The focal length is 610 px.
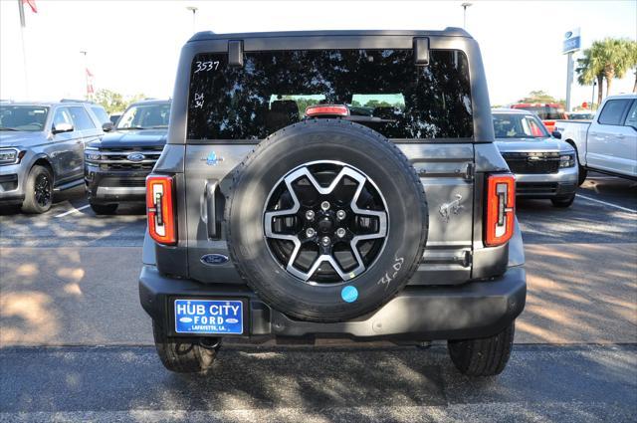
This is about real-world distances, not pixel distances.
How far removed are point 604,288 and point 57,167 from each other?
28.4 feet

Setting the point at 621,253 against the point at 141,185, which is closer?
the point at 621,253

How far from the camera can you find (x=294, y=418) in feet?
10.6

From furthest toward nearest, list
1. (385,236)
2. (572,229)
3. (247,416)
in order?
1. (572,229)
2. (247,416)
3. (385,236)

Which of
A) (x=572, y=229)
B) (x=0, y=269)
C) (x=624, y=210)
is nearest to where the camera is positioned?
(x=0, y=269)

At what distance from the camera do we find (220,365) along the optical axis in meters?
3.96

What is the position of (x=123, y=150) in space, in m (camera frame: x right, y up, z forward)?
(-2.84, 0.89, 8.87)

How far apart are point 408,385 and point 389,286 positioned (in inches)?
46.7

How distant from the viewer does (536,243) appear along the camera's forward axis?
739cm

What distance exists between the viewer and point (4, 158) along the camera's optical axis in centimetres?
929

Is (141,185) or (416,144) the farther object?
(141,185)

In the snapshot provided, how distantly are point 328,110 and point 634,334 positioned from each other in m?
2.99

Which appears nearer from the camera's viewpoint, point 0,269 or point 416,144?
point 416,144

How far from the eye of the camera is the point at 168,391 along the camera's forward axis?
11.7 feet

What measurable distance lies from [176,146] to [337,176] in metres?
0.95

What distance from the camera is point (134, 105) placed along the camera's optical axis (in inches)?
420

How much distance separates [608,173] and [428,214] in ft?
32.3

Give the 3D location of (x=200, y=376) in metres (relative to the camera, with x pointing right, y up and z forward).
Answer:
(-0.73, -1.03, 3.78)

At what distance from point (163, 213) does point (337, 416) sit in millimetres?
1409

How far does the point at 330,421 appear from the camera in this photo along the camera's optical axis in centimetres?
318

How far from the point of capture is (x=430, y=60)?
3154 millimetres

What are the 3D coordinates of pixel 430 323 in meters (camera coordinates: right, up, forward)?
(0.54, -0.54, 2.93)

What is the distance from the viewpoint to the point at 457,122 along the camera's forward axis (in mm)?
3127
